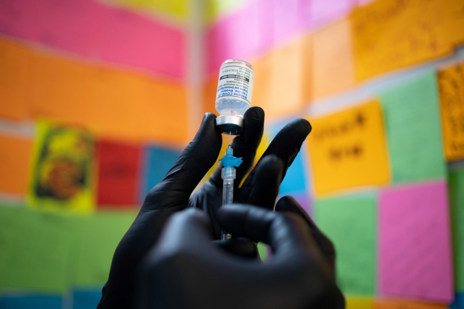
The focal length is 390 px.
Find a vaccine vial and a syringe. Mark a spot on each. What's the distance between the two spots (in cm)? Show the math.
Vaccine vial: at (233, 95), depth ≈ 24.5 cm
Syringe: at (228, 179), depth ≈ 24.8 cm
Offset in the image plane ≈ 5.2 cm
Depth offset = 24.8 − 24.5 = 0.3 cm
Straight-line distance = √(offset in the image plane² + depth offset²) = √(5.2² + 0.3²) = 5.2 cm
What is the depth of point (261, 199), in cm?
22.6
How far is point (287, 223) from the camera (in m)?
0.195
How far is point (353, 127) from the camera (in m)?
0.355
